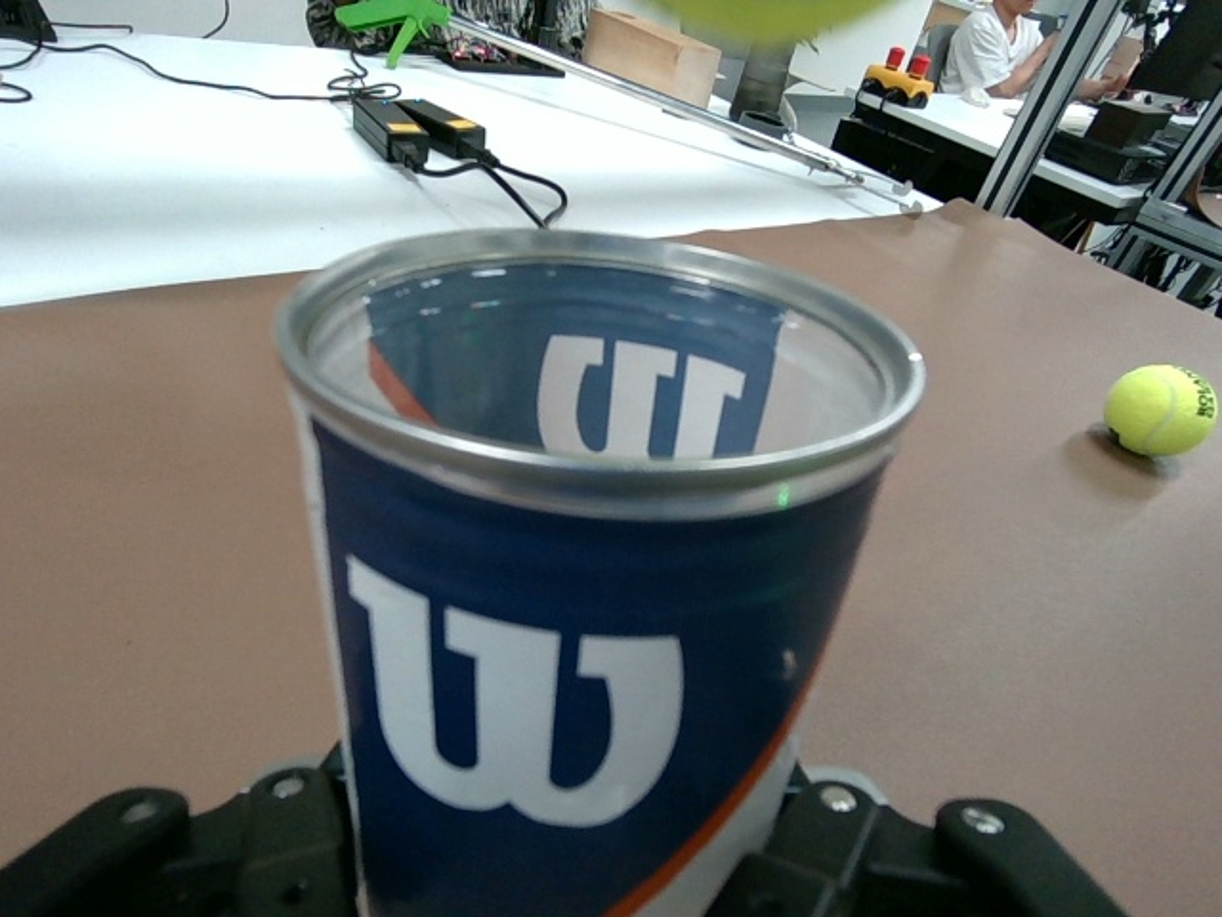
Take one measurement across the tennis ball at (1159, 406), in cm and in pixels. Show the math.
True size: about 6.3 cm
Opposite edges: (1159, 365), (1159, 455)
Size in pixels = 455 - 365 = 90 px
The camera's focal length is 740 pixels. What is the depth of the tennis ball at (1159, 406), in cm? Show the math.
Distance from the camera = focal length * true size / size in pixels = 740 * 6.3 / 90 = 51.8 cm
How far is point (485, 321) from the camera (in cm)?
12.9
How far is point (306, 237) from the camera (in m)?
0.554
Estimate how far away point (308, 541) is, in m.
0.319
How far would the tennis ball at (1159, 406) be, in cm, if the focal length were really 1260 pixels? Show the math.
Distance from the camera = focal length * true size / size in pixels = 1260 * 6.3 / 90 = 88.2 cm
